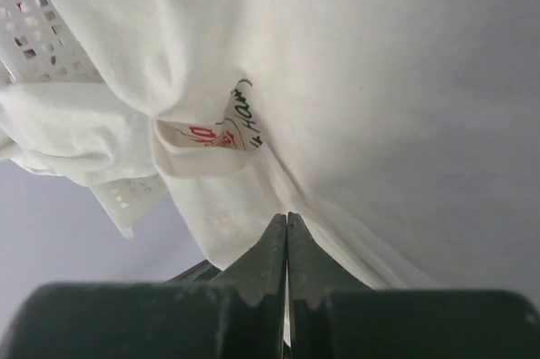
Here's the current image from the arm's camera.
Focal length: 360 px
1. does the gripper need to shift right to line up with the cloth at [72, 130]
Return a boolean.
false
2. Range to the cloth at [72, 130]?
289 mm or so.
3. Work out how far the gripper fingertips are from the basket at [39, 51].
It's 278 mm.
